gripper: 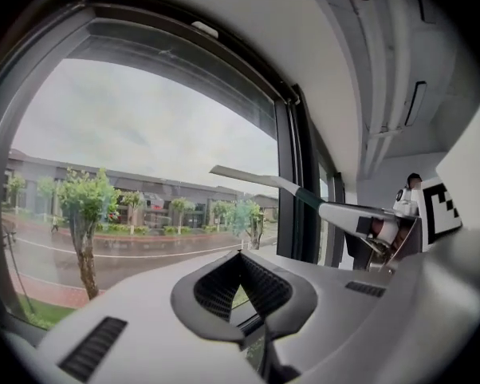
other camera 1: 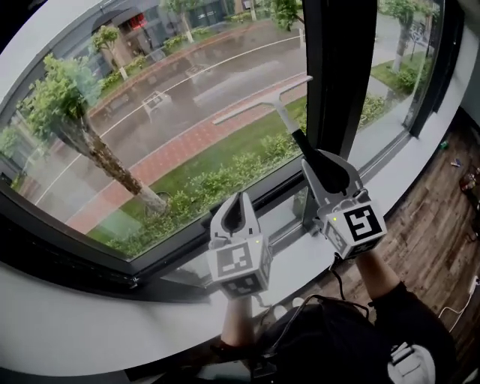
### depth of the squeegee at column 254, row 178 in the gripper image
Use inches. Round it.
10

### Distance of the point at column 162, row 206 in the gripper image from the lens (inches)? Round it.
9

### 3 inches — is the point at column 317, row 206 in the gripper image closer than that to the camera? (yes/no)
No.

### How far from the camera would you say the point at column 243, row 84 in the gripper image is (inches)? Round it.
14

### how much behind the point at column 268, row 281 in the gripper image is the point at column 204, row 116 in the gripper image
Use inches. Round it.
8

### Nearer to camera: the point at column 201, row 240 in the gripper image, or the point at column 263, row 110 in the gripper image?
point at column 201, row 240 in the gripper image

